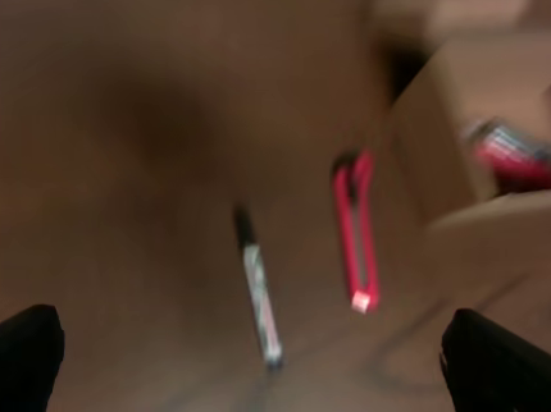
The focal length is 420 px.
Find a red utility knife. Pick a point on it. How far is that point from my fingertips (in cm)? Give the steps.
Where the fingertips would meet: pixel (245, 329), depth ≈ 9.5 cm
Red utility knife: pixel (354, 166), depth ≈ 43.3 cm
Ahead = object depth − fingertip depth = 43.3 − 9.5 = 33.8 cm
Right of the fingertips ≈ 10.9 cm
Down from the fingertips ≈ -5.0 cm
Straight-line distance = √(ahead² + right² + down²) = √(33.8² + 10.9² + (-5.0)²) = 35.9 cm
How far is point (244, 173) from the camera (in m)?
0.42
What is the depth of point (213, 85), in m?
0.46
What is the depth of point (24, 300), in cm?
37.0
